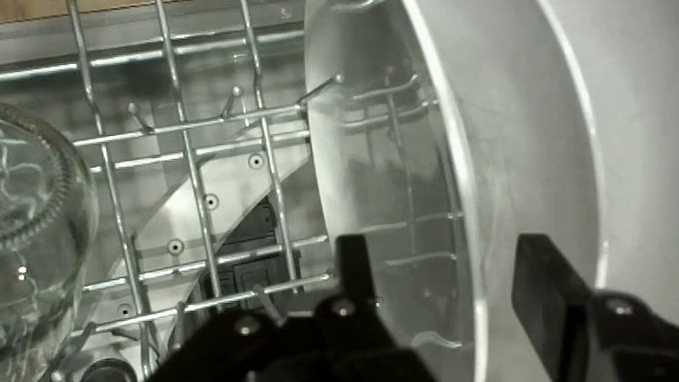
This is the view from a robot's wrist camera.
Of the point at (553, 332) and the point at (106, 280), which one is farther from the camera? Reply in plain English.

Farther: the point at (106, 280)

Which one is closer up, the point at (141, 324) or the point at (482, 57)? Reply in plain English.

Closer: the point at (482, 57)

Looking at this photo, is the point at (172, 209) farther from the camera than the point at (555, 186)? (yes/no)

yes

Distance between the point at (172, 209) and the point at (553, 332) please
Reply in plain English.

That's roughly 25.5 centimeters.

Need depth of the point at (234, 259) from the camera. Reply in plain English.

Roughly 34.7 centimeters from the viewpoint.

